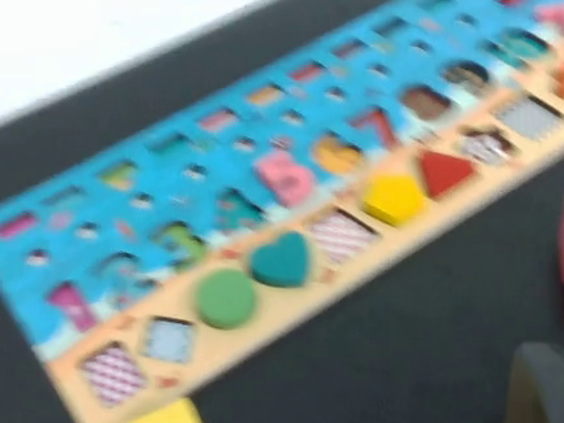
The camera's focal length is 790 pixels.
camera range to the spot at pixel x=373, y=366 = 40.7cm
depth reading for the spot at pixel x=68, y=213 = 50.4cm
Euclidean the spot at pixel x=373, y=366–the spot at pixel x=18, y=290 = 21.1cm
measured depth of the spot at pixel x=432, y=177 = 48.3cm
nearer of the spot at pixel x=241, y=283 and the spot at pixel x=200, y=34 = the spot at pixel x=241, y=283
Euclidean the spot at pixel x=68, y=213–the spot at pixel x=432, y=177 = 23.0cm
